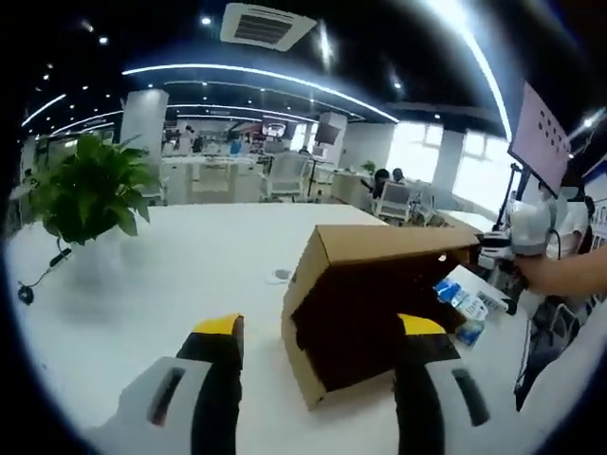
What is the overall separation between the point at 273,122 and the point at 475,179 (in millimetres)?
4188

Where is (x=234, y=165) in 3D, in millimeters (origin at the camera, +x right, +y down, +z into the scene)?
(-1232, -1005, 2785)

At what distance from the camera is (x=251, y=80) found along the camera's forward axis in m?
3.555

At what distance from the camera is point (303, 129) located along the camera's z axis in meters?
5.679

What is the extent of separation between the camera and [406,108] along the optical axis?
3786 mm

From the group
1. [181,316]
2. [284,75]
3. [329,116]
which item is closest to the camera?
[181,316]

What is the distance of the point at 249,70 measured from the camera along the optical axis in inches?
106.61

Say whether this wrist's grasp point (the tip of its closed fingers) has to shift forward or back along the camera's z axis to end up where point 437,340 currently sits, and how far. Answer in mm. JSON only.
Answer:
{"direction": "back", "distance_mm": 53}

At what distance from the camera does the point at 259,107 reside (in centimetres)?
499.1

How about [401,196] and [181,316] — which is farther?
[401,196]

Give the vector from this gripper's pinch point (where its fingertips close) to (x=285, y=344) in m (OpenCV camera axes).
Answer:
(-0.044, 0.129, 0.155)

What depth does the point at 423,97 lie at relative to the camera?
122.52 inches

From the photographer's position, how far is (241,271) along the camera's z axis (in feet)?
1.489

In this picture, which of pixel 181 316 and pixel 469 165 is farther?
pixel 469 165

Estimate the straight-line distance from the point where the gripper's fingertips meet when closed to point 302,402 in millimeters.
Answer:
197

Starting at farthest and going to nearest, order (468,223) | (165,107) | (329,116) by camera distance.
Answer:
(329,116)
(165,107)
(468,223)

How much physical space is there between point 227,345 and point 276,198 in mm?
2484

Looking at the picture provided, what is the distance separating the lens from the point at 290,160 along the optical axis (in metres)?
2.373

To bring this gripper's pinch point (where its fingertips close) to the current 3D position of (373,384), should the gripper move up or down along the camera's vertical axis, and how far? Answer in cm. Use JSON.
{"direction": "down", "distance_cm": 18.7}

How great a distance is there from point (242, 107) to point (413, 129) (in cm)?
484.8

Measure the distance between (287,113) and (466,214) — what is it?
5.554m

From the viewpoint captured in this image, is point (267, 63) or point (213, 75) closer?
point (267, 63)

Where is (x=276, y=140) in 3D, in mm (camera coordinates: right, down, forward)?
(-661, -1541, 3140)

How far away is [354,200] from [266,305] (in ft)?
13.108

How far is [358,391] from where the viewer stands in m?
0.220

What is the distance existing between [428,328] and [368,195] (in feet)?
13.029

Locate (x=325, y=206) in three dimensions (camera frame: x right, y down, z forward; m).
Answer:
(0.061, -0.142, 1.144)
